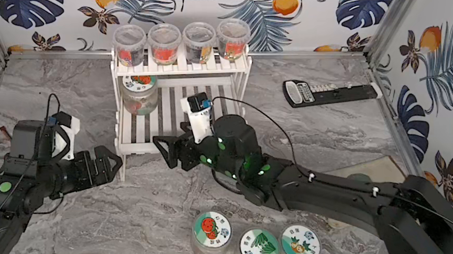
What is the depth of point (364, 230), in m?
0.522
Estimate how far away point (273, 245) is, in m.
0.784
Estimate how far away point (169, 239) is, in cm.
88.0
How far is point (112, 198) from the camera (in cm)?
94.0
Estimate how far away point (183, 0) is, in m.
1.135
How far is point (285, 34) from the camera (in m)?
1.228
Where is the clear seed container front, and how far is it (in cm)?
(164, 40), 79.5 cm
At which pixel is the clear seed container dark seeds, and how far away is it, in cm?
(200, 37), 80.1 cm
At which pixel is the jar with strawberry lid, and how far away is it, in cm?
(211, 231), 80.4 cm
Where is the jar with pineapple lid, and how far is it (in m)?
(301, 245), 0.785 m
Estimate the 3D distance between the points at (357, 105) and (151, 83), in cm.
63.3
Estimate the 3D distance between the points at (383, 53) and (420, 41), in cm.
16.5
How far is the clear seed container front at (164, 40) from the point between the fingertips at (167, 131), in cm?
19.6
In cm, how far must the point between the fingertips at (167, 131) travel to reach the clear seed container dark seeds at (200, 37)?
21.2
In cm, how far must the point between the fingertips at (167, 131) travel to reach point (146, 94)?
10.1
